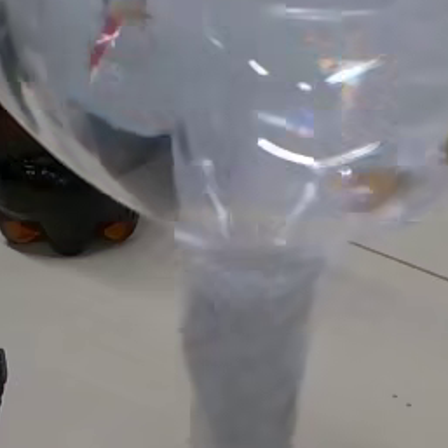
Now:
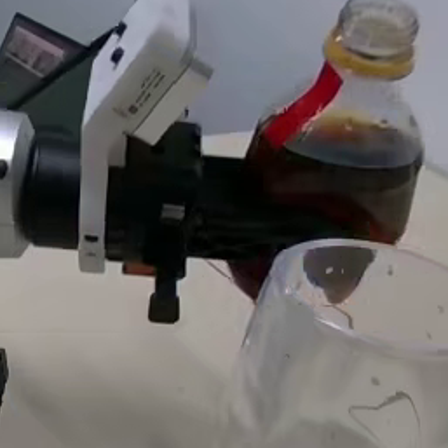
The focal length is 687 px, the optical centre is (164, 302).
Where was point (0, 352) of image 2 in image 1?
on the gripper
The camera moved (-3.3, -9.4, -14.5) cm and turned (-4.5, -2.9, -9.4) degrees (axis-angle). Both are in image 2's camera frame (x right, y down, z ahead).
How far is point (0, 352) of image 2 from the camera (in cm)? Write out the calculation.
Match in image 1: it moves with the camera, so can't triangulate
Depth by eye ≈ 10.4 cm
